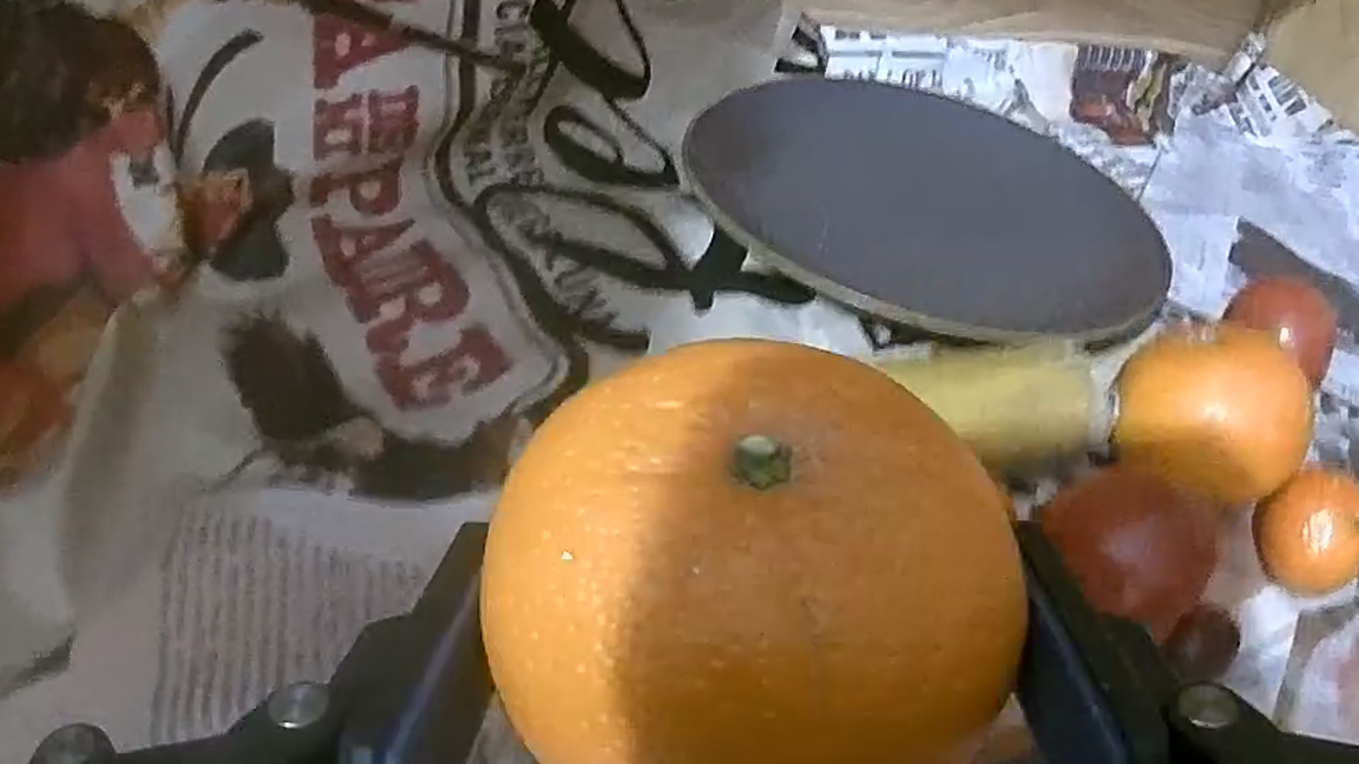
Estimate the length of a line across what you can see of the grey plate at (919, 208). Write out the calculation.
True size ≈ 19.3 cm
Opposite edges: (683, 142), (1168, 280)
Size in the image = √((1168 − 683)² + (280 − 142)²) = 504 px
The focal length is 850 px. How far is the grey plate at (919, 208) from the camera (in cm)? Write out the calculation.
Distance = focal length × true size / size in the image = 850 × 19.3 / 504 = 32.5 cm
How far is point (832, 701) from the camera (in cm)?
7.9
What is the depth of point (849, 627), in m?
0.08
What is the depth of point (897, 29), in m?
0.45
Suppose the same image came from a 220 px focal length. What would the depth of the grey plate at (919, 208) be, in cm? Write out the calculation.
Distance = focal length × true size / size in the image = 220 × 19.3 / 504 = 8.4 cm
